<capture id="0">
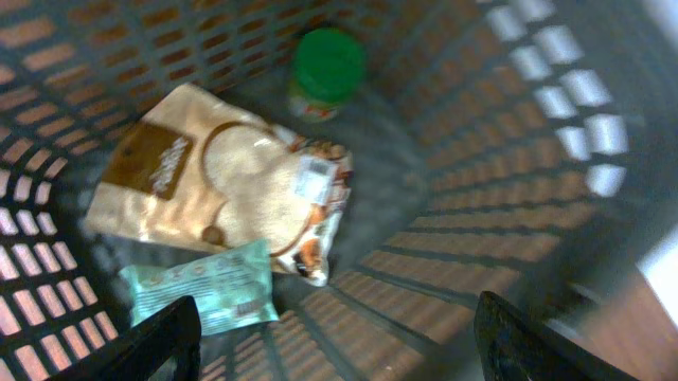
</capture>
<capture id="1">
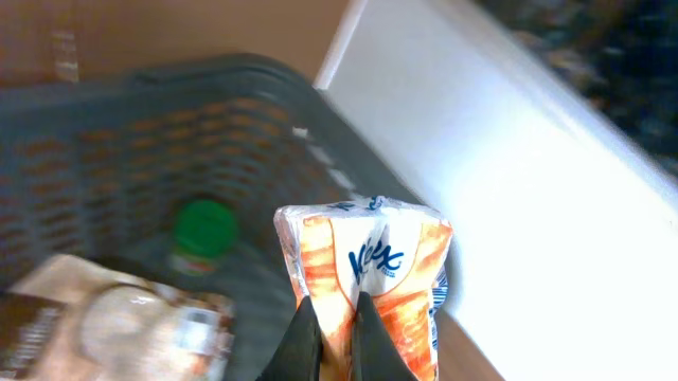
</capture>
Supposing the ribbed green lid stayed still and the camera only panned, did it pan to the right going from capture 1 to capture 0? no
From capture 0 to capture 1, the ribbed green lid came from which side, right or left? right
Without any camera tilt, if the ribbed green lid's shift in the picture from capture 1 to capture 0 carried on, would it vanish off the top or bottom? top
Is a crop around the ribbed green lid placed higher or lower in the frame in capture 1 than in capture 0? lower
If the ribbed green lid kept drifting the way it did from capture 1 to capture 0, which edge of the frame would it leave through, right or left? right
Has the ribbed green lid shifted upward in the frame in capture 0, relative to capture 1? yes
